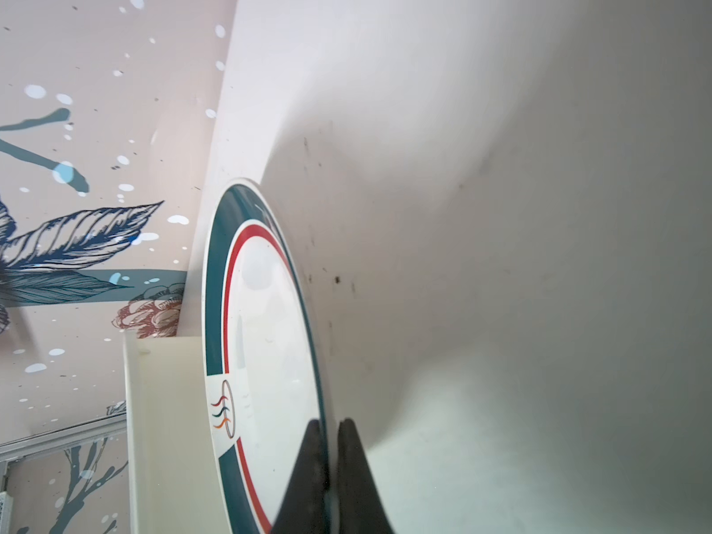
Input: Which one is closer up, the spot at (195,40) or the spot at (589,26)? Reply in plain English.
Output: Comparing the spot at (195,40) with the spot at (589,26), the nearer to the camera is the spot at (589,26).
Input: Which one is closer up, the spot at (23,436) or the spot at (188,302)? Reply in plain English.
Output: Comparing the spot at (23,436) with the spot at (188,302), the nearer to the camera is the spot at (188,302).
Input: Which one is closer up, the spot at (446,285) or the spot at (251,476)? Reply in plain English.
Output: Comparing the spot at (446,285) with the spot at (251,476), the nearer to the camera is the spot at (446,285).
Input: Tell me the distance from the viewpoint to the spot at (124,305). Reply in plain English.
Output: From the lens, the spot at (124,305) is about 0.510 meters away.
